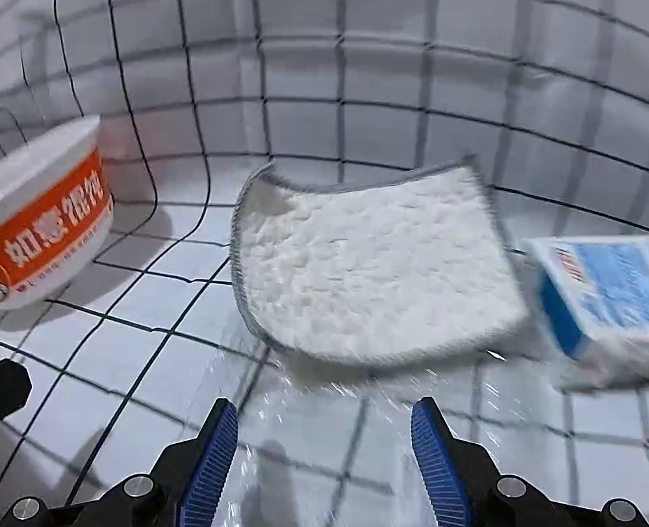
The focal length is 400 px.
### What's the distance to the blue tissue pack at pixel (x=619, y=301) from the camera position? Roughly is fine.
Roughly 15 centimetres.

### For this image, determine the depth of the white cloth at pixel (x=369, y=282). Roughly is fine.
Roughly 18 centimetres.

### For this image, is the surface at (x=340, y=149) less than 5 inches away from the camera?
Nope.

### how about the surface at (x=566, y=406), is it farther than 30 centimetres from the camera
Nope.

